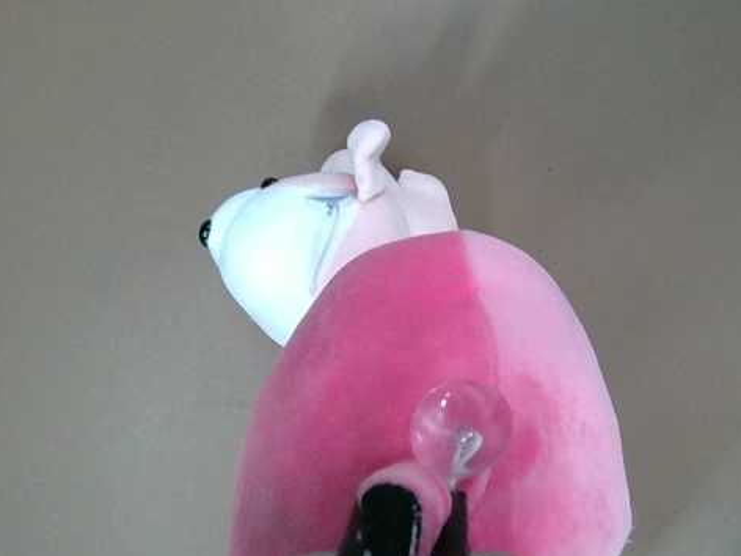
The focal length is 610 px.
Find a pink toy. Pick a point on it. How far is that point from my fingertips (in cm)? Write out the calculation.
Where the fingertips would meet: pixel (411, 523), depth ≈ 16.4 cm
Pink toy: pixel (449, 307), depth ≈ 19.6 cm
Ahead = object depth − fingertip depth = 19.6 − 16.4 = 3.2 cm
Right of the fingertips ≈ 1.0 cm
Down from the fingertips ≈ -5.8 cm
Straight-line distance = √(ahead² + right² + down²) = √(3.2² + 1.0² + (-5.8)²) = 6.7 cm
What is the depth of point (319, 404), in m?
0.184
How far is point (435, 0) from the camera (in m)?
0.412
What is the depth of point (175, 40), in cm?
41.3
